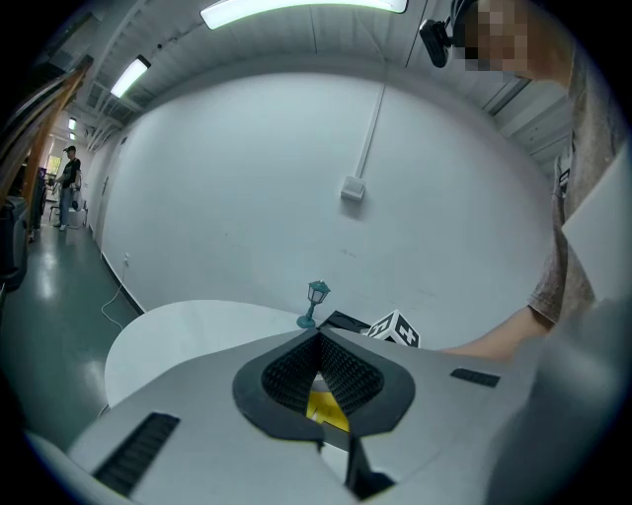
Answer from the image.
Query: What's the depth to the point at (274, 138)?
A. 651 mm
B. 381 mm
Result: A. 651 mm
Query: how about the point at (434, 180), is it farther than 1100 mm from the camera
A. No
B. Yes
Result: A. No
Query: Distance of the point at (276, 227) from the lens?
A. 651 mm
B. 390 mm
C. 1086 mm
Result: A. 651 mm
